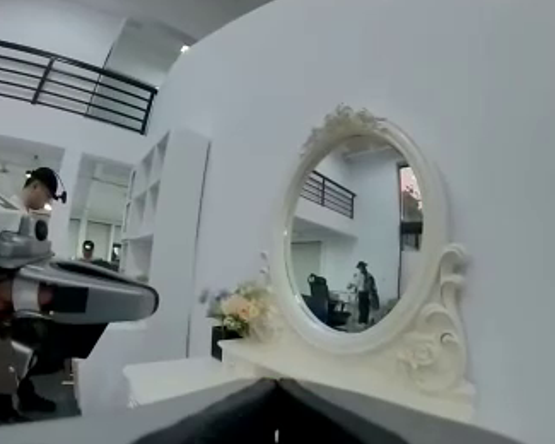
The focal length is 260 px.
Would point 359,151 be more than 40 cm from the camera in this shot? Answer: Yes
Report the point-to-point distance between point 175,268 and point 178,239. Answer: About 17 cm, straight-line.
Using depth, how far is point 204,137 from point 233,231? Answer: My estimate is 76 cm.
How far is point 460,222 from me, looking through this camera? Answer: Point 460,222 sits about 52 cm away.
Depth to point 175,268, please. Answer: Approximately 137 cm.
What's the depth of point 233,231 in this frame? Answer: 117 cm.
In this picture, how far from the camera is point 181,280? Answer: 138 cm from the camera.
